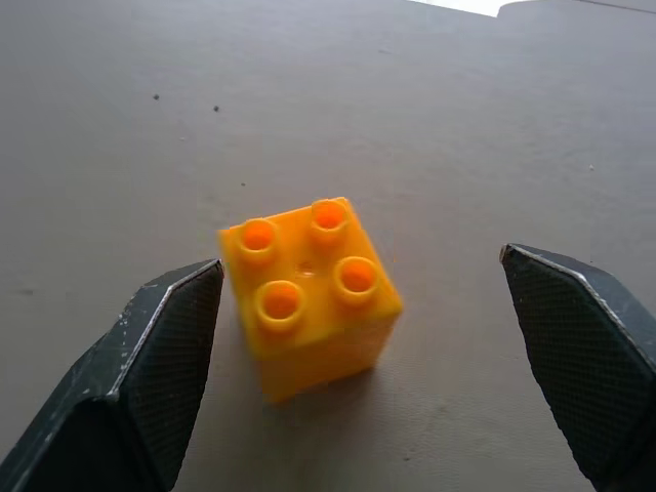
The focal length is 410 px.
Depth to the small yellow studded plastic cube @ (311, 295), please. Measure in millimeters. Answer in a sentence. The small yellow studded plastic cube @ (311, 295) has a depth from the camera of 92mm.
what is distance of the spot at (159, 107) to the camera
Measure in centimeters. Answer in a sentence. The range from the camera to the spot at (159, 107) is 18cm.
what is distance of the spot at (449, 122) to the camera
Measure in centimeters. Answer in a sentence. The distance between the lens and the spot at (449, 122) is 18cm.
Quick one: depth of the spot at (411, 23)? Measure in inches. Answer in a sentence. Along the camera's viewing axis, the spot at (411, 23) is 9in out.
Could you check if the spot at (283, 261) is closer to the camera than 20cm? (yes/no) Yes
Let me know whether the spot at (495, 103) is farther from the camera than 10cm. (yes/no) Yes
